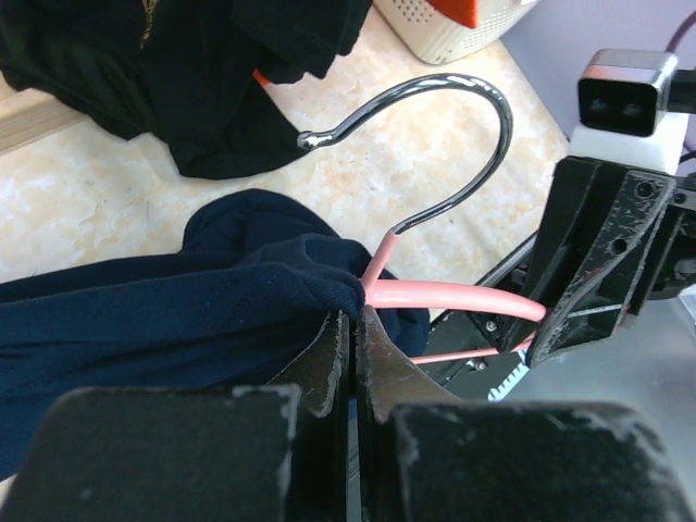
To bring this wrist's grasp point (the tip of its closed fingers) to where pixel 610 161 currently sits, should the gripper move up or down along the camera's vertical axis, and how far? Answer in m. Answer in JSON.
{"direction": "up", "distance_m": 0.079}

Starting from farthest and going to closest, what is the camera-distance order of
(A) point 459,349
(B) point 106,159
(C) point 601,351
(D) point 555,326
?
(C) point 601,351, (A) point 459,349, (B) point 106,159, (D) point 555,326

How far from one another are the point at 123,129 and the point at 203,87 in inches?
4.37

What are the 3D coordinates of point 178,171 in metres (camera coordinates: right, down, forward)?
(-0.176, -0.091, 0.425)

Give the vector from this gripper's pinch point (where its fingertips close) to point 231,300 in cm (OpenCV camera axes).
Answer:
(-4.5, -0.5, 0.3)

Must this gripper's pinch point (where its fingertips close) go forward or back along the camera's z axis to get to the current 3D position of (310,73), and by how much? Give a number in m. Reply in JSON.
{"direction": "forward", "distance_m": 0.095}

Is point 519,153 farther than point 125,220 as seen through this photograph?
Yes

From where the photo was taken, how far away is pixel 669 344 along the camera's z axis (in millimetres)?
674

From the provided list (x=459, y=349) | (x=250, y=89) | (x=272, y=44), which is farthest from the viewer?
(x=459, y=349)

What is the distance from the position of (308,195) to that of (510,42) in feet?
1.494

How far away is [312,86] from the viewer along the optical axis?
0.542 meters

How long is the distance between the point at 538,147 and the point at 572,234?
478 mm

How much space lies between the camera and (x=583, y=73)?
0.237 meters

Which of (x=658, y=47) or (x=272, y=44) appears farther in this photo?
(x=658, y=47)

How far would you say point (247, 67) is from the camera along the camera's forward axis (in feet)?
1.126

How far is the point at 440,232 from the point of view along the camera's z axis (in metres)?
0.567

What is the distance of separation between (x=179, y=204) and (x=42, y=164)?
5.20 inches

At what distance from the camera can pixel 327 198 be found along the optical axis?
518mm

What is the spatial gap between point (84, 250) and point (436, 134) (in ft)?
1.499

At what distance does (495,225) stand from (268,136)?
13.13 inches

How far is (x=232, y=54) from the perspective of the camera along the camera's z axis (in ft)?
1.089

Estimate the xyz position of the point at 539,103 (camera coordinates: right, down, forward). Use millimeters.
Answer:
(304, -258, 689)

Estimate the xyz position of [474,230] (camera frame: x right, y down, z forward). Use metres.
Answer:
(0.167, -0.044, 0.587)

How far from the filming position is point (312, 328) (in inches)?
5.82

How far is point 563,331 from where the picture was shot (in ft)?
0.772

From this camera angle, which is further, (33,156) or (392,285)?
(33,156)

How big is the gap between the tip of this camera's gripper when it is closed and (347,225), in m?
0.377
